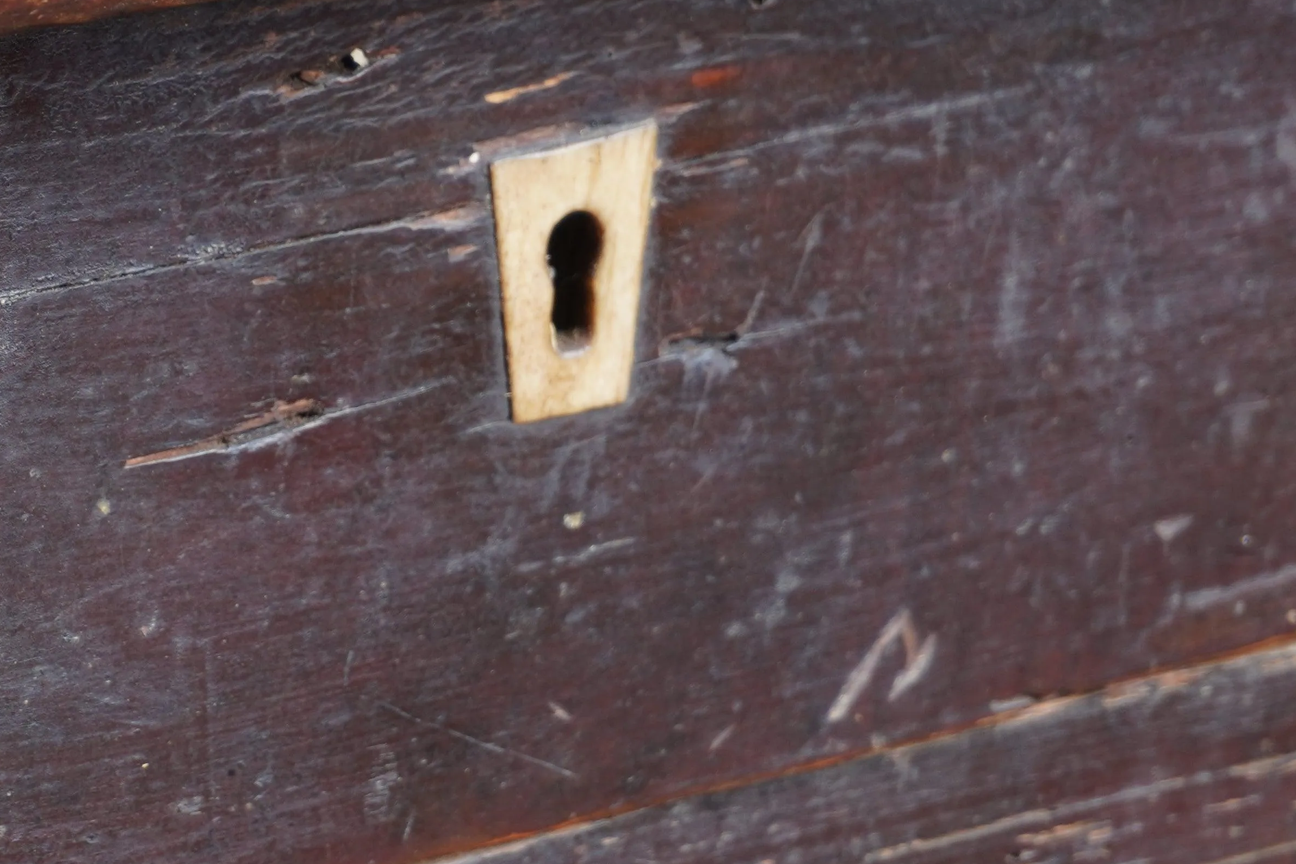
Judging true size rather than image size, which is larger, the bone keyhole escutcheon at pixel (572,269) or the keyhole at pixel (575,277)?
Answer:
bone keyhole escutcheon
distance camera the bone keyhole escutcheon at pixel (572,269)
(Unit: centimeters) Number only.
Answer:
62.7
